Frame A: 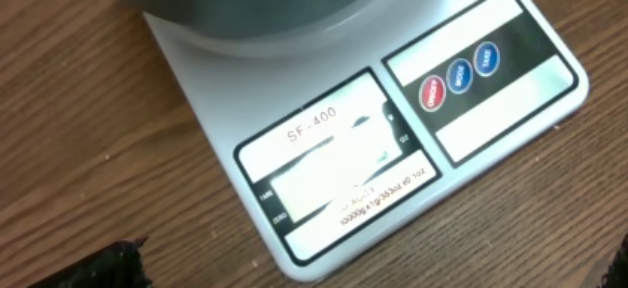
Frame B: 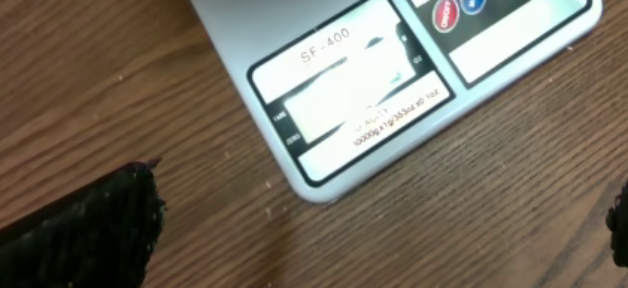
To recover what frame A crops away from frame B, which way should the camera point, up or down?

down

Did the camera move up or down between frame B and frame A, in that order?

up

